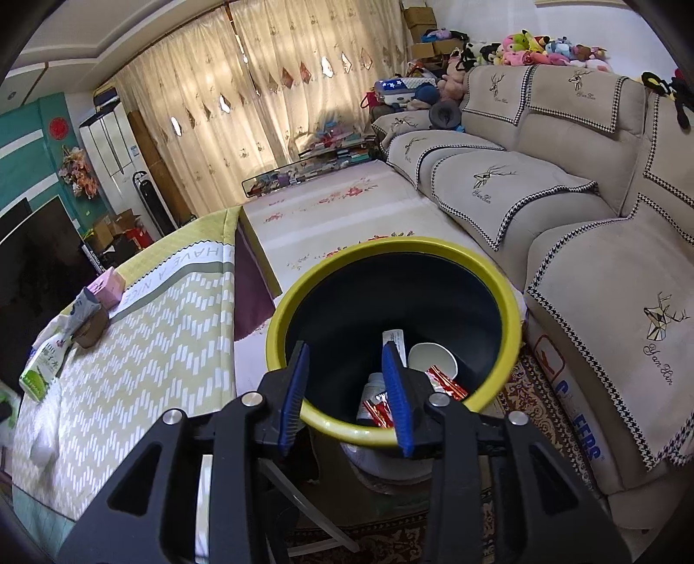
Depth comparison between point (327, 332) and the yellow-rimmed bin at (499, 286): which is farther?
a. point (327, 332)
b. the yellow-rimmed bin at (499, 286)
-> a.
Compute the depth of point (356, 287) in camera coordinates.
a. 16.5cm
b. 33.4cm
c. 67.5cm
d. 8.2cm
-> b.
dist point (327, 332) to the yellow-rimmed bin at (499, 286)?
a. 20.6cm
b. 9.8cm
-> a.
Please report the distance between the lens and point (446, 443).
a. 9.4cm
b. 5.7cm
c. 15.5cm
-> b.
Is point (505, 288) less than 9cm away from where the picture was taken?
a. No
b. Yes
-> a.
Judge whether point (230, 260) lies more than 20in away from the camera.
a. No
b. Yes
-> a.
